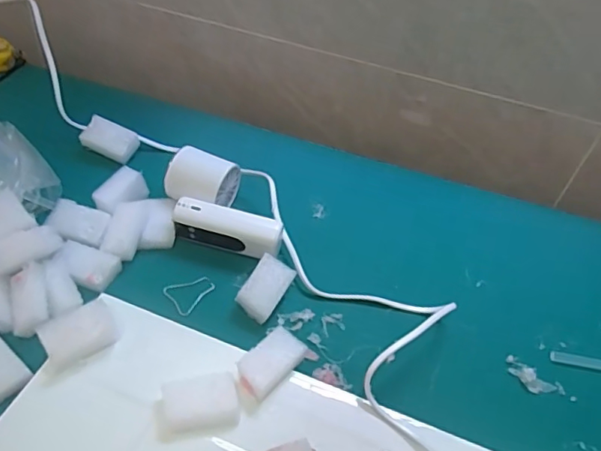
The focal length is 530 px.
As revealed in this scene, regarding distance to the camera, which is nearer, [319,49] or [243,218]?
[243,218]

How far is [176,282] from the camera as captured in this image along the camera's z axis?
0.457m

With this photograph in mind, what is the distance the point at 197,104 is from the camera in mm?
779

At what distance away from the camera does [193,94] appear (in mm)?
771

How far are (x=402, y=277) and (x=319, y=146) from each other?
0.315 metres

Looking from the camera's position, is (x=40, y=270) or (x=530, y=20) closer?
(x=40, y=270)

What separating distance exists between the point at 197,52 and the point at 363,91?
24.0 centimetres

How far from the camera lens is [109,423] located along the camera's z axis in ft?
1.171

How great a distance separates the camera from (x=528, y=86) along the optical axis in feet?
2.056

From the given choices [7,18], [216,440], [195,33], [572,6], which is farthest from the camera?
[195,33]

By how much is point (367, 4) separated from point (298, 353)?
426mm

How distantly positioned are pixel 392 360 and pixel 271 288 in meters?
0.114

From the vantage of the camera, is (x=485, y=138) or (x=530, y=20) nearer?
(x=530, y=20)

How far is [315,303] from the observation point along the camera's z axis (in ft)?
1.495

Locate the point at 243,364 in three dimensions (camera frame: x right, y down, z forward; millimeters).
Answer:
(-41, 99, 378)

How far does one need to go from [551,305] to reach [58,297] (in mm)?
425

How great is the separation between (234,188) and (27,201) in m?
0.190

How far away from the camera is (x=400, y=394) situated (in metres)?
0.412

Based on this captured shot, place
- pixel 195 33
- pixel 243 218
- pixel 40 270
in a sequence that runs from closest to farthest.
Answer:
pixel 40 270 → pixel 243 218 → pixel 195 33

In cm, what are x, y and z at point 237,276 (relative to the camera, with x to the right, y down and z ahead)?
(-5.5, 4.5, 46.6)

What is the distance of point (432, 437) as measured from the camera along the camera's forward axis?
0.374 meters

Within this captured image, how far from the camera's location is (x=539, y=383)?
1.396 ft

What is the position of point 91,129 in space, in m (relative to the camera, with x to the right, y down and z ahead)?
(-0.215, -0.098, 0.542)
